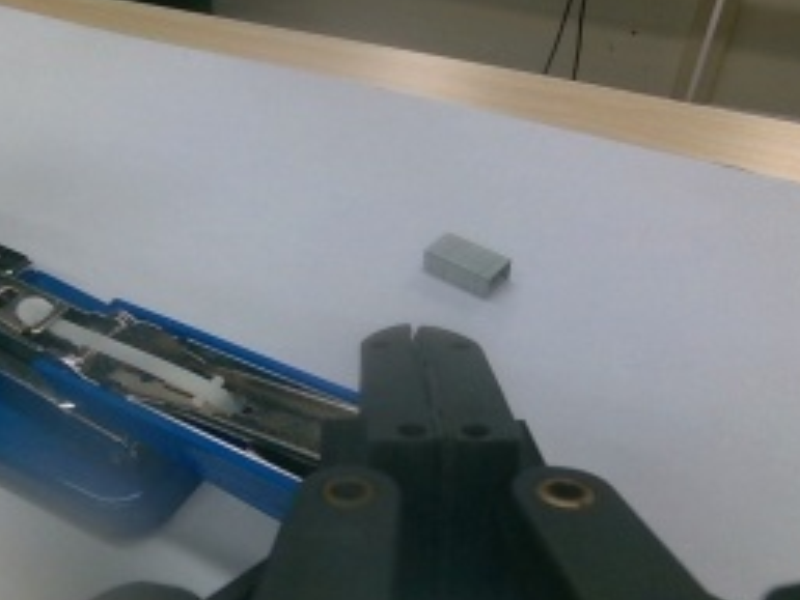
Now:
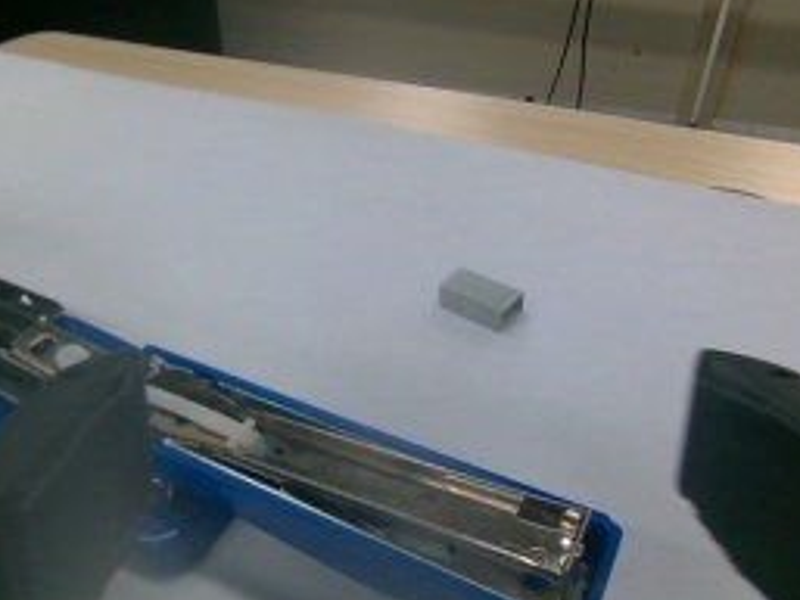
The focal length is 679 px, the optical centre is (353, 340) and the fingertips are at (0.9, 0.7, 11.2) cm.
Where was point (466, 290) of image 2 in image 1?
[451, 256]
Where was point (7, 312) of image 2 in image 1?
out of view
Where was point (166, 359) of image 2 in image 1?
[133, 313]
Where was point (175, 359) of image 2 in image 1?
[143, 313]
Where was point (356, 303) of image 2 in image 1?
[338, 265]
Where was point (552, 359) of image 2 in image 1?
[539, 328]
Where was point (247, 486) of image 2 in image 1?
[213, 446]
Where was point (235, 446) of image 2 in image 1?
[202, 404]
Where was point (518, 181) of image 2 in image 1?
[510, 147]
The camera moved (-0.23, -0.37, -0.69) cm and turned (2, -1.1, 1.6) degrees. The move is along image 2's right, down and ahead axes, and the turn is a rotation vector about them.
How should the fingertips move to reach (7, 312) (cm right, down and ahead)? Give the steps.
In image 1: out of view, so can't triangulate
Depth ≈ 18.0 cm
Right of the camera = (x − centre x) × depth ÷ focal length = (7 − 353) × 18.0 ÷ 679 = -9.2 cm
Down from the camera = (y − centre y) × depth ÷ focal length = (312 − 340) × 18.0 ÷ 679 = -0.7 cm
From the fingertips = (right, down, depth) − fingertips = (-9.2, -0.7, 18.0) − (0.9, 0.7, 11.2) = (-10.1, -1.4, 6.8) cm
Between the fingers? no
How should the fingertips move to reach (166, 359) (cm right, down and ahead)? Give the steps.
In image 1: (133, 313)
Lens distortion: small
Without the rotation = (133, 313) rotated by (-2, 1.1, -1.6) degrees = (147, 343)
Parallax in x = 147 − 166 = -19 px
Pixels from centre = 147 − 353 = -206 px
Depth = (focal length × move right − pixels from centre × move ahead) ÷ parallax = (679 × (-0.23) − (-206) × (-0.69)) ÷ (-19) = (-156.17 − 142.14) ÷ (-19) = -298.31 ÷ (-19) = 15.7 cm
Right of the camera = (x − centre x) × depth ÷ focal length = (166 − 353) × 15.7 ÷ 679 = -4.3 cm
Down from the camera = (y − centre y) × depth ÷ focal length = (359 − 340) × 15.7 ÷ 679 = 0.4 cm
From the fingertips = (right, down, depth) − fingertips = (-4.3, 0.4, 15.7) − (0.9, 0.7, 11.2) = (-5.2, -0.3, 4.5) cm
Between the fingers? no
